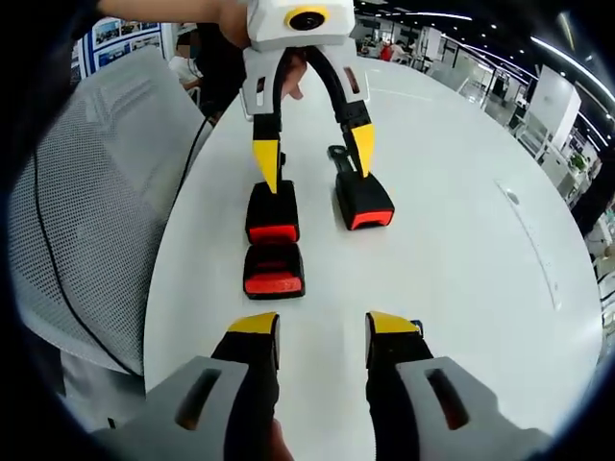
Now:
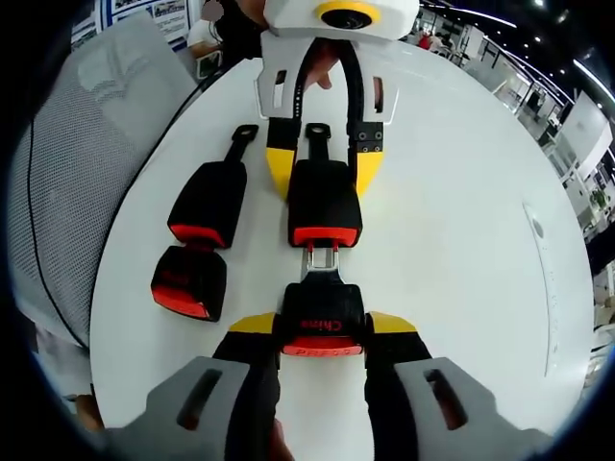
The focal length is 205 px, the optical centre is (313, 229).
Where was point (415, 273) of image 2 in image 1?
[427, 238]
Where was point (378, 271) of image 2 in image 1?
[403, 240]
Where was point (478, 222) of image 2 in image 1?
[461, 199]
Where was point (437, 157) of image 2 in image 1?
[421, 158]
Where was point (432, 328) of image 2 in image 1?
[451, 273]
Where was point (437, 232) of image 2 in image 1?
[434, 210]
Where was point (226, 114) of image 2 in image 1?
[246, 144]
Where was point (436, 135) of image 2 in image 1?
[416, 141]
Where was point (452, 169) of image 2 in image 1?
[433, 165]
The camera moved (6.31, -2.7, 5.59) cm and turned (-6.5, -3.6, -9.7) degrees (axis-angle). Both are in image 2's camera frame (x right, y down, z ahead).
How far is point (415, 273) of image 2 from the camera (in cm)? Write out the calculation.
Match in image 1: (427, 238)
Lens distortion: too large to triangulate
Depth by eye: about 15.8 cm
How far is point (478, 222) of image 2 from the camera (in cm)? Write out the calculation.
Match in image 1: (461, 199)
Lens distortion: too large to triangulate
Depth by eye: about 19.2 cm
